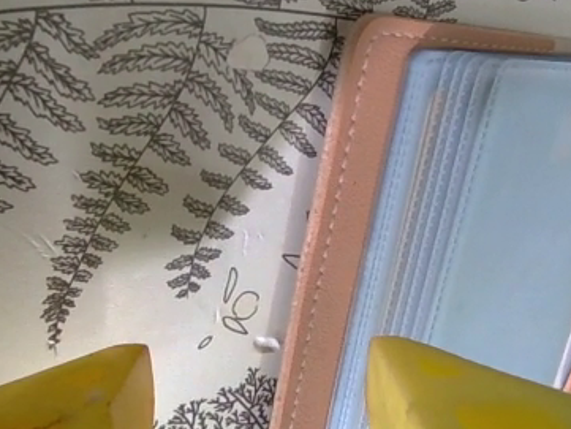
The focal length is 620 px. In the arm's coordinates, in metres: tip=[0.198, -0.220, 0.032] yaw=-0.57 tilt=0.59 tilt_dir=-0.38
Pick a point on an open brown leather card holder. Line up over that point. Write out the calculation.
Open brown leather card holder: at (315, 288)
Going straight down, the gripper lands at: (198, 307)
Error right in the image: about 0.022 m
Error up in the image: about -0.001 m
Image right, in the arm's axes = (cos(yaw), sin(yaw)) = (cos(-0.57), sin(-0.57)) = (0.842, -0.540)
Image up, in the arm's axes = (-sin(yaw), cos(yaw)) = (0.540, 0.842)
Move = error right * image right + error up * image up = 0.022 * (0.842, -0.540) + (-0.001) * (0.540, 0.842) = (0.018, -0.013) m
Target = tip + move = (0.198, -0.220) + (0.018, -0.013) = (0.216, -0.233) m
Length of the move = sqrt(0.018^2 + (-0.013)^2) = 0.022 m
Lined up already (within 0.02 m)? 0.022 >= 0.02, so no
